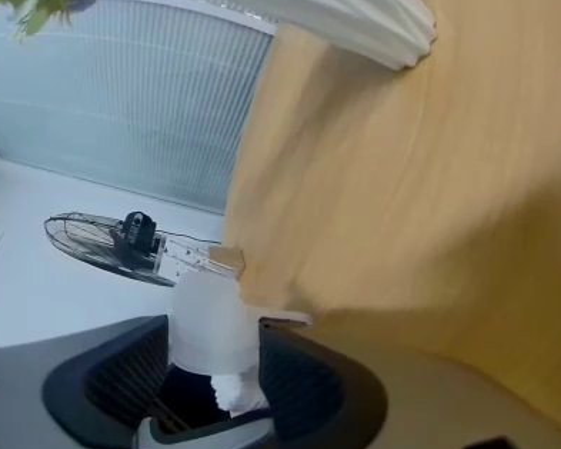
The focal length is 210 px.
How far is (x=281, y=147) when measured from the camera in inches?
12.57

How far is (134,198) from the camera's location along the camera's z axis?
3.820 feet

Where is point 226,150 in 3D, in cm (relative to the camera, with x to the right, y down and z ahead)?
(-24.8, -35.6, 97.8)

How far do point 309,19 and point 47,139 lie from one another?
1.47 m

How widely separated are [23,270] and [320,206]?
1.77 metres

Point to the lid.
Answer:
[213,321]

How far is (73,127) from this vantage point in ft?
2.27

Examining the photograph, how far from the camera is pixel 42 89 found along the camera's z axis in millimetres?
471

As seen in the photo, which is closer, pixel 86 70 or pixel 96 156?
pixel 86 70

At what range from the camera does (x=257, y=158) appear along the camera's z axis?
42.2 centimetres

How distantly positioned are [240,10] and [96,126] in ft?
2.77

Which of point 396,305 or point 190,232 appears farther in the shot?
point 190,232

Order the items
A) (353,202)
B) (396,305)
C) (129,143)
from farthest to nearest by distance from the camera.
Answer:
(129,143)
(353,202)
(396,305)

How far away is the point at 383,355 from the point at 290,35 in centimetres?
56.4

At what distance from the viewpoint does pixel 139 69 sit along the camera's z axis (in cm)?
57.0

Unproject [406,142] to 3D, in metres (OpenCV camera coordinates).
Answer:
(0.083, -0.050, 0.134)

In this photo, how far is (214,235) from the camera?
4.495ft

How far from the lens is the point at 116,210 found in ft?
3.58
